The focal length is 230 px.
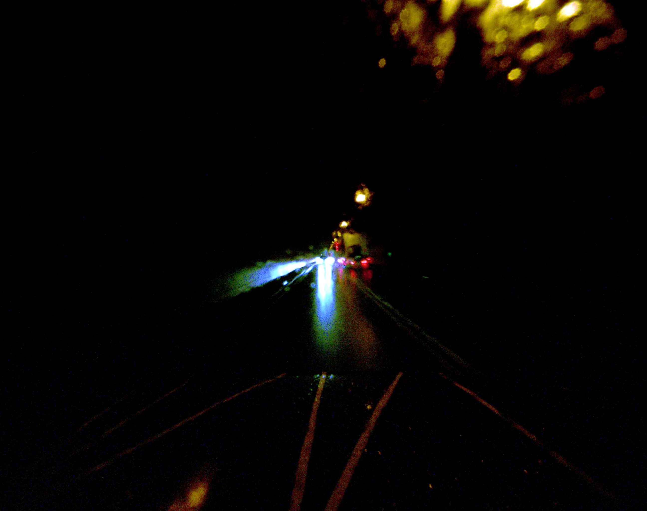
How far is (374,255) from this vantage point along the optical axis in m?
21.2

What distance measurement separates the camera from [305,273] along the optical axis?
22555 millimetres

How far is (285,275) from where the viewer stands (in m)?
18.3

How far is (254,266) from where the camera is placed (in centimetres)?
1146

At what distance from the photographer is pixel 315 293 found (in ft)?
34.1

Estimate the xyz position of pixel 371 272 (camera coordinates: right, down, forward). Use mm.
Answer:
(4182, 1261, 20339)

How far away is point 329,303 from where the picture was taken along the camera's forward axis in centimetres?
812

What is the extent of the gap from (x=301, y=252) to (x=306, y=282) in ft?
55.1

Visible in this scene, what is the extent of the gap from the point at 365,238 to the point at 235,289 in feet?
48.3

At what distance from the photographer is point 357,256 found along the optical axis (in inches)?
786

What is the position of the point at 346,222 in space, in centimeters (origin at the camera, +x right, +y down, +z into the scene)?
(197, -329, 2108)

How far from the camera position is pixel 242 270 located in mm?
9689

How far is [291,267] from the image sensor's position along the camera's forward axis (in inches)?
874

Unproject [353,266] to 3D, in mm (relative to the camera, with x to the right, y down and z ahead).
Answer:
(2650, 781, 21019)
